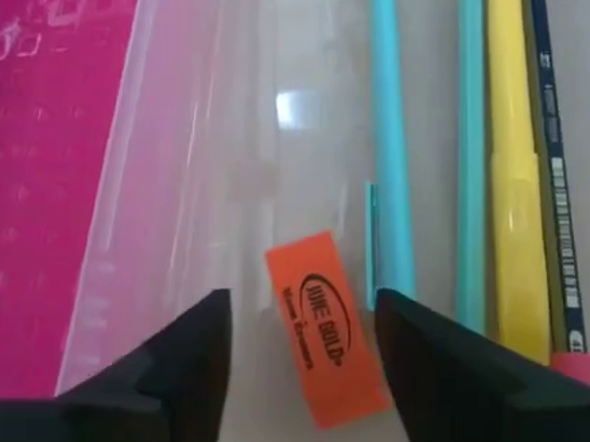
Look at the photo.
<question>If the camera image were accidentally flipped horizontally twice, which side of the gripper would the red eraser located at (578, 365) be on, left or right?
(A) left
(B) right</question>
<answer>(B)</answer>
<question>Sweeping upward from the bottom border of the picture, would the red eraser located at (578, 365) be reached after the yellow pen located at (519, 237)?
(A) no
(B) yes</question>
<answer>(A)</answer>
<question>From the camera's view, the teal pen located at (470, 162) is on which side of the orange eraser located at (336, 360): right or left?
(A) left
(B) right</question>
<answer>(B)</answer>
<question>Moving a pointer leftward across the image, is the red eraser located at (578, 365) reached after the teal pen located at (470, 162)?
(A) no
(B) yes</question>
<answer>(A)</answer>
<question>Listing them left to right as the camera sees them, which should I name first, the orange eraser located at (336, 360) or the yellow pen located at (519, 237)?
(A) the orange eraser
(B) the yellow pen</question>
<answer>(A)</answer>
